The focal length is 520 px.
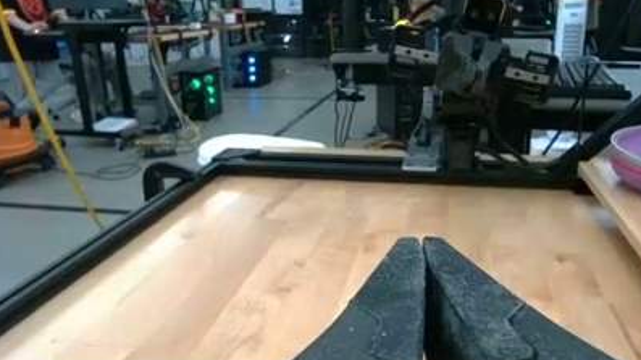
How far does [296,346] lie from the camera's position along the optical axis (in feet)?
1.322

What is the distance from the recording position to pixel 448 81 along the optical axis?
0.543 meters

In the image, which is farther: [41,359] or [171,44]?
[171,44]

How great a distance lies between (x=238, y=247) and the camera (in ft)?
1.885

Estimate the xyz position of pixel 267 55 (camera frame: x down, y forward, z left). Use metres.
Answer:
(-1.195, 5.104, 0.499)

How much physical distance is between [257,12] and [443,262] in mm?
5309

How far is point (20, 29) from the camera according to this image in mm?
4006

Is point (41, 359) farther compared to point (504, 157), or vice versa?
point (504, 157)

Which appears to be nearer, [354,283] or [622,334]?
[622,334]

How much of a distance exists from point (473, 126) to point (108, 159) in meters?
3.741

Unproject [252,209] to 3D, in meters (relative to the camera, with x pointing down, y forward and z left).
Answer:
(0.037, 0.685, 0.085)

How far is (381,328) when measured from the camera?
68mm

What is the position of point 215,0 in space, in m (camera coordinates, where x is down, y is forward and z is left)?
(-1.665, 4.971, 0.961)

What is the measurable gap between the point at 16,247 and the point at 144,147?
1685 millimetres

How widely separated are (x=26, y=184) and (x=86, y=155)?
2.164ft

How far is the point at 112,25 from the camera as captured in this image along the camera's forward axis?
4127 millimetres

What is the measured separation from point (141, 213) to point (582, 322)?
0.487 m

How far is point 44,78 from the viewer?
4.667m

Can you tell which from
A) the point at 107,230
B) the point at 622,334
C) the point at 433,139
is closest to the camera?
the point at 622,334

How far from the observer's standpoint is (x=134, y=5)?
4480 millimetres

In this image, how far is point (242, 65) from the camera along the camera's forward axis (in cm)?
505.8

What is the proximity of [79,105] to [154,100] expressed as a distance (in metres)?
0.650

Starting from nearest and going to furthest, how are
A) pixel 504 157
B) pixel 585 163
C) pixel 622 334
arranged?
pixel 622 334 → pixel 585 163 → pixel 504 157
